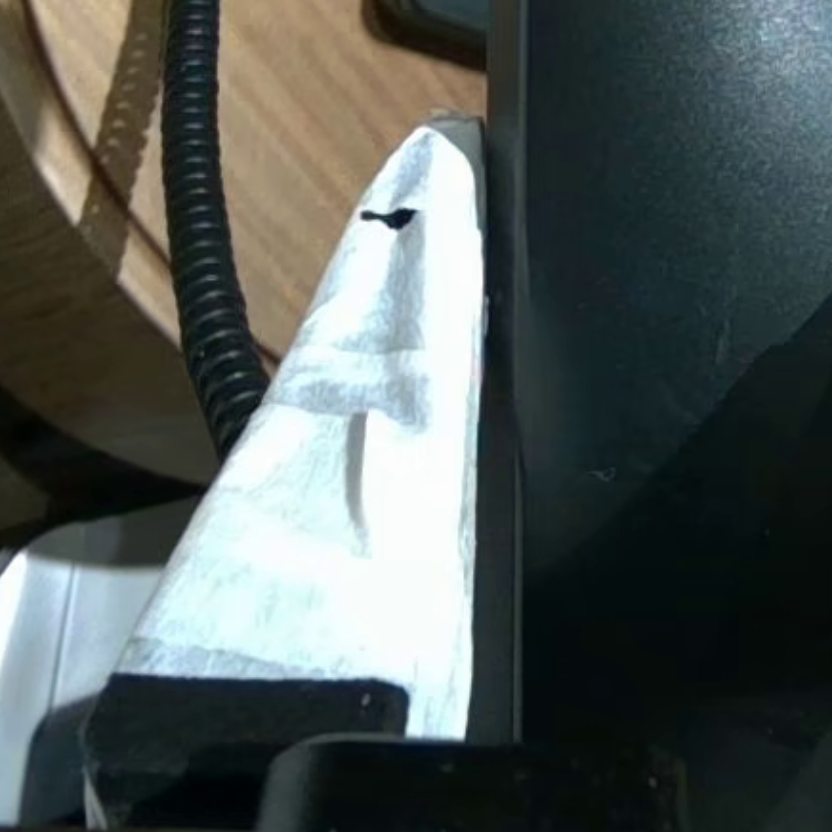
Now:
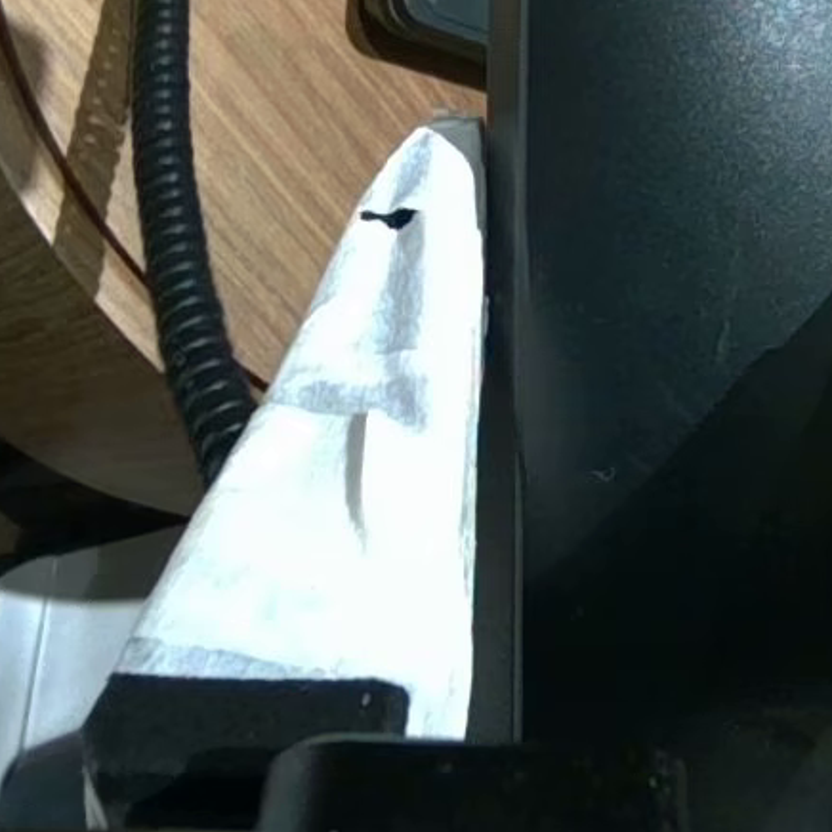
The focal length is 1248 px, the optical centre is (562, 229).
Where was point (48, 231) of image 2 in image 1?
[75, 213]
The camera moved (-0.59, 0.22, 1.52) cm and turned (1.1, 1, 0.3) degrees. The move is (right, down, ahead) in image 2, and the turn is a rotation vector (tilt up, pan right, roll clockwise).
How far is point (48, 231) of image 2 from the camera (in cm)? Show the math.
Same point in image 1: (75, 213)
Lens distortion: small
With the camera's turn undone = (75, 213) rotated by (-1.1, -1, -0.3) degrees = (50, 240)
Parallax in y = 240 - 231 = 9 px, too small to triangulate
Estimated depth ~ 33.2 cm
